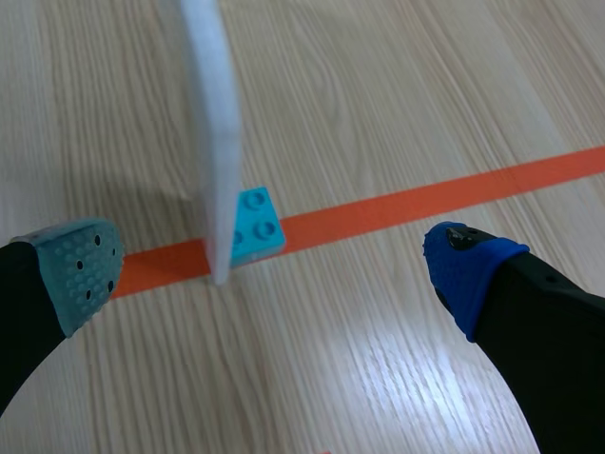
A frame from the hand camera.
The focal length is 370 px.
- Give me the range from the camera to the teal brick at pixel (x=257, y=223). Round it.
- About 18 cm
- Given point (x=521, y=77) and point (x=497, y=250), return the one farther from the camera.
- Point (x=521, y=77)
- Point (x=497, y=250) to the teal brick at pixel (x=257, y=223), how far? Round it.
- About 12 cm
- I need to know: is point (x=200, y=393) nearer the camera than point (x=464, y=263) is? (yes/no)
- No
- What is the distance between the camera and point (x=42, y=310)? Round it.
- About 8 cm
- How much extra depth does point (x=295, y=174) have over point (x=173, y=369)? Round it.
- About 5 cm
